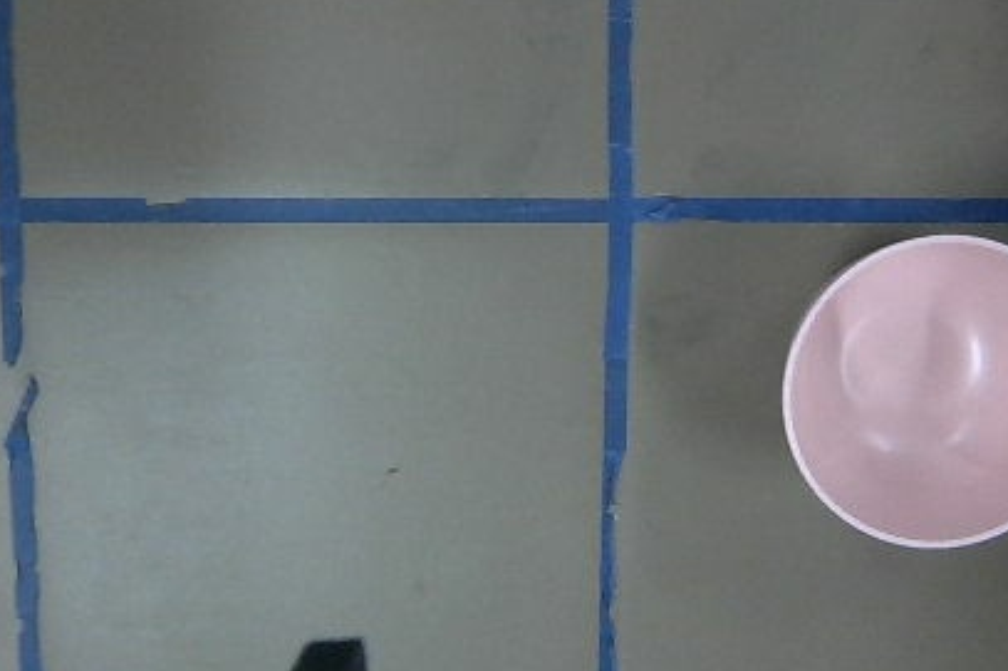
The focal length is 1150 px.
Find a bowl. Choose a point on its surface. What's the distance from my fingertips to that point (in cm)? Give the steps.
Where the fingertips would meet: pixel (712, 660), depth ≈ 16.0 cm
Bowl: pixel (944, 365), depth ≈ 47.7 cm
Ahead = object depth - fingertip depth = 47.7 - 16.0 = 31.7 cm
Right of the fingertips ≈ 12.1 cm
Down from the fingertips ≈ -0.9 cm
Straight-line distance = √(ahead² + right² + down²) = √(31.7² + 12.1² + (-0.9)²) = 33.9 cm
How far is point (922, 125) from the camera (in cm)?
46.7
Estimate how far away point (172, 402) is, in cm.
46.6
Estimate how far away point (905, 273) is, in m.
0.47
